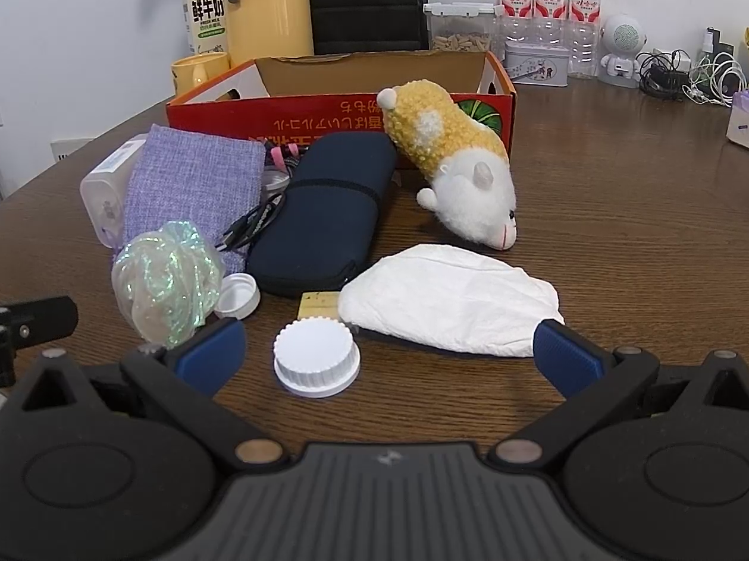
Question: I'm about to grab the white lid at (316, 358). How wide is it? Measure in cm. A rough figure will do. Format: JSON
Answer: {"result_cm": 4}

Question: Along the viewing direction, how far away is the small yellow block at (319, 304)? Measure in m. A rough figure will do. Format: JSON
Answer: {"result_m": 0.23}

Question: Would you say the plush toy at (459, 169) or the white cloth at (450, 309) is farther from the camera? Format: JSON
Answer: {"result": "plush toy"}

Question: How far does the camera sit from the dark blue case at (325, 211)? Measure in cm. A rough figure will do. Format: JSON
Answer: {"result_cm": 26}

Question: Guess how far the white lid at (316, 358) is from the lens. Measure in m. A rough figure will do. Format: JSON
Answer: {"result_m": 0.19}

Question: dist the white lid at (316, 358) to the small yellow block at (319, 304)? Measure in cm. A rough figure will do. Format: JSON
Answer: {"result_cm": 4}

